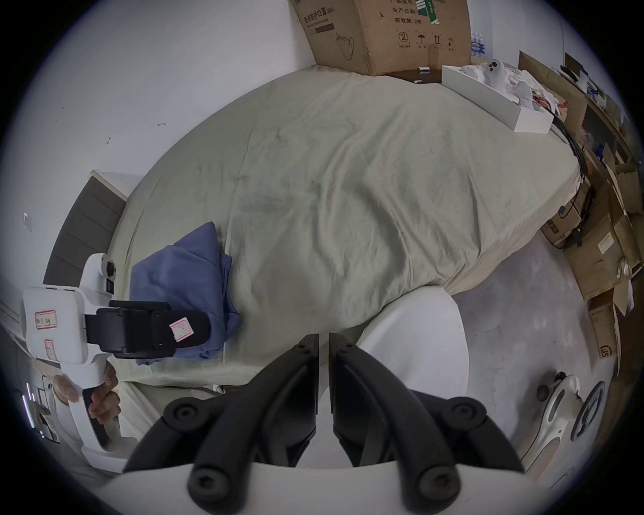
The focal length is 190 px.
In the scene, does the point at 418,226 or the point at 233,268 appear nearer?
the point at 418,226

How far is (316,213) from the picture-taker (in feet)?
0.755

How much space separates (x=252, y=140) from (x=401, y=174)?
0.349 m

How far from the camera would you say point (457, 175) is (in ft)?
0.648

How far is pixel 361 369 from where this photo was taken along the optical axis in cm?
6.6

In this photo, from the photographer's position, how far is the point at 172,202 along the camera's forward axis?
389 mm

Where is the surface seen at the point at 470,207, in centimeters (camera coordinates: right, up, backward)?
(17.7, 6.0, -17.6)

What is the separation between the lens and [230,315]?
0.200 meters

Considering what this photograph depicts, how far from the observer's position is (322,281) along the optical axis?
197mm

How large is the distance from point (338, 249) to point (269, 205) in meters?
0.126

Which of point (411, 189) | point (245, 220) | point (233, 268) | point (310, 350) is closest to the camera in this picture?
point (310, 350)

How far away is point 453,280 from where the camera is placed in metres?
0.170

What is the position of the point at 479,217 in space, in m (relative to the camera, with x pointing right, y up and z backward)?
(0.184, 0.047, -0.169)

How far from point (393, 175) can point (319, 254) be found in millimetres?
141

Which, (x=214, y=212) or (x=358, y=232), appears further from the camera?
(x=214, y=212)

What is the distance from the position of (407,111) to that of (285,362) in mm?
434

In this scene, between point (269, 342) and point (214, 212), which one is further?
point (214, 212)

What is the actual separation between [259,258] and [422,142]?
29.6 cm

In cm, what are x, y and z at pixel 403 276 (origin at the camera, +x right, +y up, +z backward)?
(7.9, -1.8, -17.4)

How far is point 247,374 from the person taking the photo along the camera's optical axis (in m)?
0.186

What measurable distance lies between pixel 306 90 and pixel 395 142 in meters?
0.449

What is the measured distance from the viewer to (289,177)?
10.76 inches

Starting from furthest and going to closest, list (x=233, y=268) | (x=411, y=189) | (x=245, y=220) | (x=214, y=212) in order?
1. (x=214, y=212)
2. (x=245, y=220)
3. (x=233, y=268)
4. (x=411, y=189)
